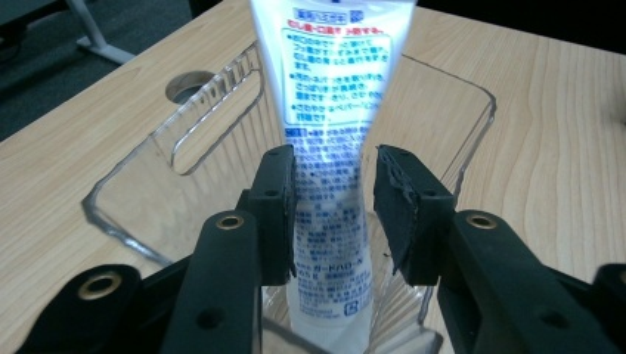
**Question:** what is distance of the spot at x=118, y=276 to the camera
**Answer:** ~5.9 centimetres

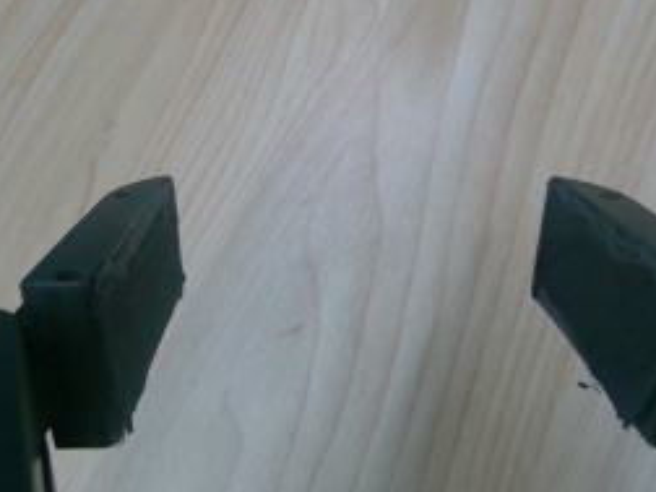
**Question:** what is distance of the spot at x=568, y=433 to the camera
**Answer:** ~14.5 centimetres

